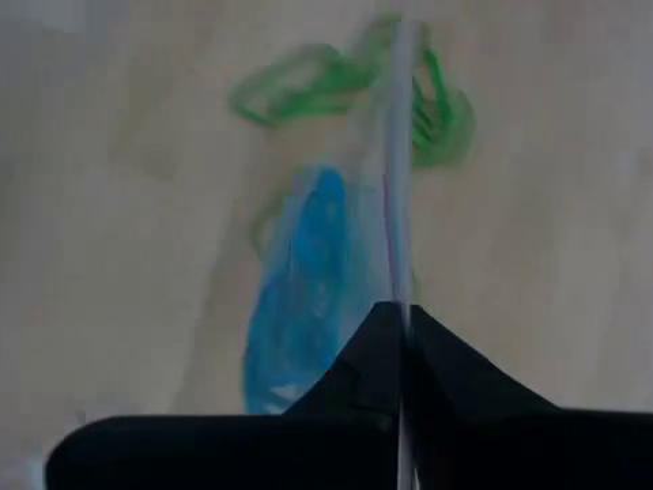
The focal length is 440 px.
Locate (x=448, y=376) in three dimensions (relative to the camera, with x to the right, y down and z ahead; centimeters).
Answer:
(1.9, 2.0, 6.6)

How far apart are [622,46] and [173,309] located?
1.161 feet

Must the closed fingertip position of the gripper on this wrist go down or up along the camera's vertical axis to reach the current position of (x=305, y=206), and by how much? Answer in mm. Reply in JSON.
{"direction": "up", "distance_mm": 44}

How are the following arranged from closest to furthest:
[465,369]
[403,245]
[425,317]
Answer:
1. [465,369]
2. [425,317]
3. [403,245]

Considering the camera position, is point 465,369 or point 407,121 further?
point 407,121

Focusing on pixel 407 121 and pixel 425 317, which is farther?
pixel 407 121

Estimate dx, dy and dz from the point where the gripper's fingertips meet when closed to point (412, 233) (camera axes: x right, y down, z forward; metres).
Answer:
(0.039, -0.026, 0.176)

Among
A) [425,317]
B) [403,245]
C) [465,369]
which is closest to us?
[465,369]

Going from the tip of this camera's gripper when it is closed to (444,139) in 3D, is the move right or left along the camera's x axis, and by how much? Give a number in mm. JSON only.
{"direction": "right", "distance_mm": 62}

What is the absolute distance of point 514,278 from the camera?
283 mm

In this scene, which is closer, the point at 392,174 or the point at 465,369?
the point at 465,369

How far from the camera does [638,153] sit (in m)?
0.293

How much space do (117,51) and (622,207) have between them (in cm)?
35.1

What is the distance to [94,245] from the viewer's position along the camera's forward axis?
0.278 m

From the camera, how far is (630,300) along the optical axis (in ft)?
0.928

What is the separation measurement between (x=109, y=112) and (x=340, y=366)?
0.910 feet

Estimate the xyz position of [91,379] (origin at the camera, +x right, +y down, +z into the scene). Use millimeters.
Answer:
(-140, 80, 270)

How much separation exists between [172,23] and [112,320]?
193 mm

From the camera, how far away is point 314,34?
0.295 metres

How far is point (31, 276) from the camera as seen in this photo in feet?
0.904

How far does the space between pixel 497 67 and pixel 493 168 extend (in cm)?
7.1

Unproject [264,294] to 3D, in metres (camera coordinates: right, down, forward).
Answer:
(-0.038, 0.031, 0.278)

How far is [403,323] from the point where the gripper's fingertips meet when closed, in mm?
20

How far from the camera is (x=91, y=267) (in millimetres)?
277

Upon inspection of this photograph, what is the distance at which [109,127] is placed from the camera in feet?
0.939

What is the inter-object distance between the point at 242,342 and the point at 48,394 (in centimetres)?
11.7

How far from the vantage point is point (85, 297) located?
275 millimetres
